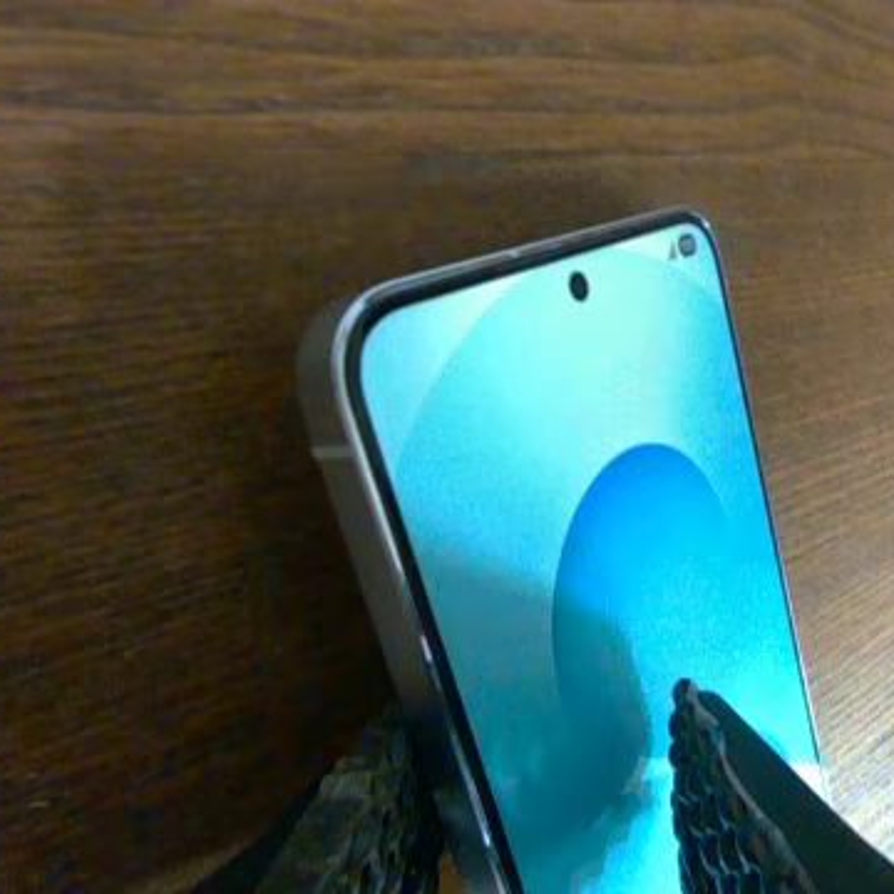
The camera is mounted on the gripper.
(1) how far is the hand from the phone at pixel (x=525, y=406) at the finger tips
Solution: 3.9 cm
